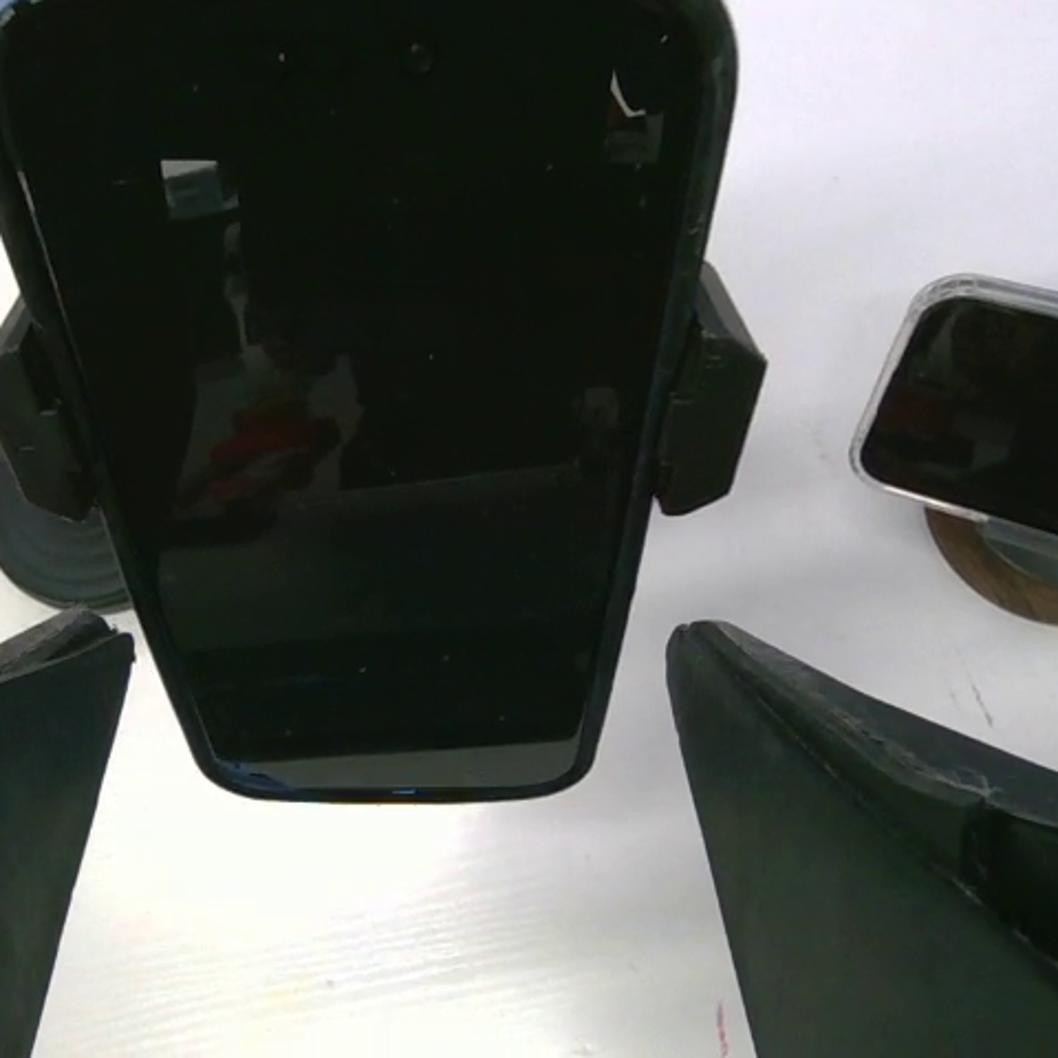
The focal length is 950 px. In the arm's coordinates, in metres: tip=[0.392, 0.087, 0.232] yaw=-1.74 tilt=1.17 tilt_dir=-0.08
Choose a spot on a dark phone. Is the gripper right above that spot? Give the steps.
Dark phone: at (355, 208)
Where the gripper would land: (393, 641)
Error right in the picture: about 0.009 m (as if seen from straight overhead; perspective puts the point's pixel left of the landing spot)
Error up in the picture: about 0.035 m
Picture right, in the arm's axes = (cos(yaw), sin(yaw)) = (cos(-1.74), sin(-1.74)) = (-0.168, -0.986)
Picture up, in the arm's axes = (-sin(yaw), cos(yaw)) = (0.986, -0.168)
Move = error right * picture right + error up * picture up = 0.009 * (-0.168, -0.986) + 0.035 * (0.986, -0.168) = (0.033, -0.015) m
New position = tip + move = (0.392, 0.087) + (0.033, -0.015) = (0.425, 0.072) m
Length of the move = sqrt(0.033^2 + (-0.015)^2) = 0.036 m
Lined up (within 0.02 m)? 0.036 >= 0.02, so no
